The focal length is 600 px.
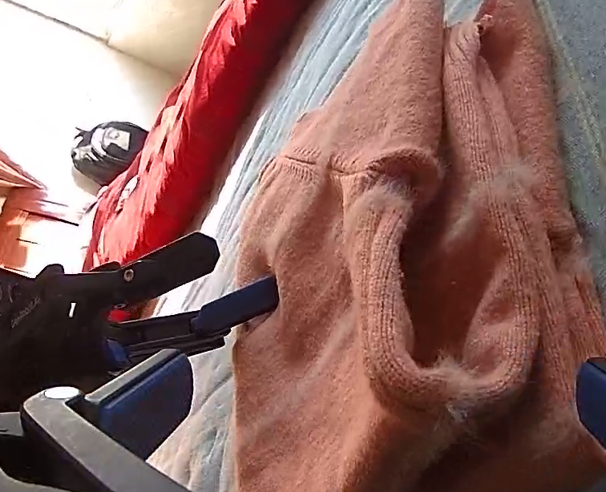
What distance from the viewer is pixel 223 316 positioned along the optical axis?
0.342 m

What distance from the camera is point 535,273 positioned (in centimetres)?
17.9

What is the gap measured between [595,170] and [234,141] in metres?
0.875

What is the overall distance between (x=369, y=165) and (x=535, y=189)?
0.205ft

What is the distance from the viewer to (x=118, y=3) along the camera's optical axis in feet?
8.854

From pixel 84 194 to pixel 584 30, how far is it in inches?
86.20

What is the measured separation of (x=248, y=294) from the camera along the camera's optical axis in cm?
33.5

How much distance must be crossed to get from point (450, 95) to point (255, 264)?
0.167 metres

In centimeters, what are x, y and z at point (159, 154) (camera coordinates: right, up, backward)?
(-31.0, 19.2, -124.7)

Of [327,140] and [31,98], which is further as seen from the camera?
[31,98]

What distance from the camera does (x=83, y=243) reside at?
1.901 metres

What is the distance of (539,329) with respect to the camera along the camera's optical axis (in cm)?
17.0

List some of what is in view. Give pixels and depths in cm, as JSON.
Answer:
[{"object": "sweater", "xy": [423, 231], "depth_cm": 21.3}]

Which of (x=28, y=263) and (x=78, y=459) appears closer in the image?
(x=78, y=459)

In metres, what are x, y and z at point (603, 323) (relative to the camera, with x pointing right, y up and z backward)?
(0.094, -0.025, -0.171)

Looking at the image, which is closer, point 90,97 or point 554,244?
point 554,244

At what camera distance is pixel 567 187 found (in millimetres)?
206

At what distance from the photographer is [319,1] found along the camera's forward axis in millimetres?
784
